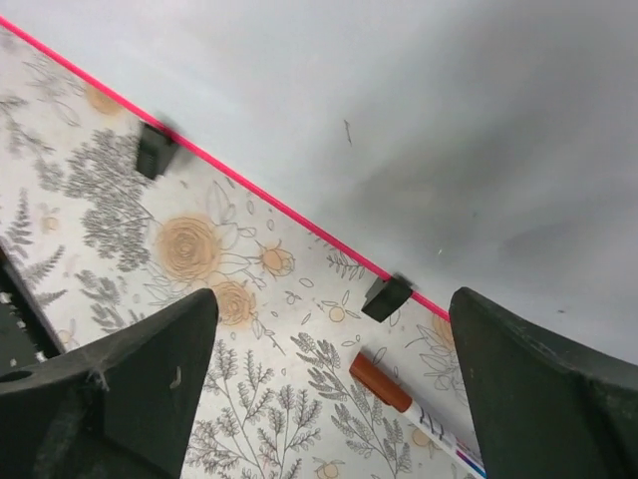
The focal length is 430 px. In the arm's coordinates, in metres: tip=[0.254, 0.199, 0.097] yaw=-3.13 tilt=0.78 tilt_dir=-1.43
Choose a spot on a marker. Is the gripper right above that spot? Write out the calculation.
Marker: at (364, 371)
Spot straight below the gripper: (352, 265)
Offset right in the image ≈ 0.005 m
Offset up in the image ≈ -0.064 m
Image right, in the arm's axes = (cos(yaw), sin(yaw)) = (cos(-3.13), sin(-3.13)) = (-1.000, -0.012)
Image up, in the arm's axes = (-sin(yaw), cos(yaw)) = (0.012, -1.000)
Move = offset right · image right + offset up · image up = 0.005 · (-1.000, -0.012) + (-0.064) · (0.012, -1.000) = (-0.006, 0.064) m
Target = tip + move = (0.254, 0.199) + (-0.006, 0.064) = (0.248, 0.263) m
Length of the move = √((-0.006)² + 0.064²) = 0.064 m
Lined up (within 0.02 m)? 0.064 ≥ 0.02, so no
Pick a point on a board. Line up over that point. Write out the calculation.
Board: at (505, 140)
Spot straight below the gripper: (352, 265)
Offset right in the image ≈ 0.056 m
Offset up in the image ≈ 0.052 m
Image right, in the arm's axes = (cos(yaw), sin(yaw)) = (cos(-3.13), sin(-3.13)) = (-1.000, -0.012)
Image up, in the arm's axes = (-sin(yaw), cos(yaw)) = (0.012, -1.000)
Move = offset right · image right + offset up · image up = 0.056 · (-1.000, -0.012) + 0.052 · (0.012, -1.000) = (-0.055, -0.053) m
Target = tip + move = (0.254, 0.199) + (-0.055, -0.053) = (0.199, 0.146) m
Length of the move = √((-0.055)² + (-0.053)²) = 0.076 m
Lined up before moving (within 0.02 m)? 0.076 ≥ 0.02, so no
